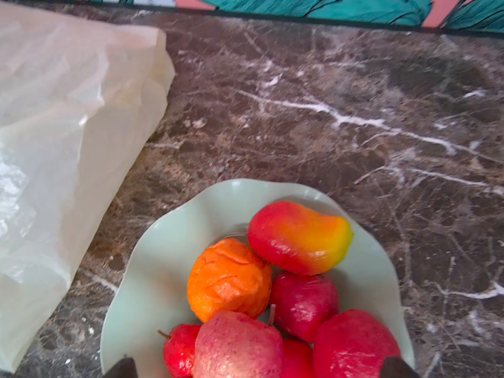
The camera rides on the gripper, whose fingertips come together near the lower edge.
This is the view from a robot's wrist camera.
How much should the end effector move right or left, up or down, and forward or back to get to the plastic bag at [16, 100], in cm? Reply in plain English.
It's 15.3 centimetres to the left, 6.0 centimetres up and 12.7 centimetres forward.
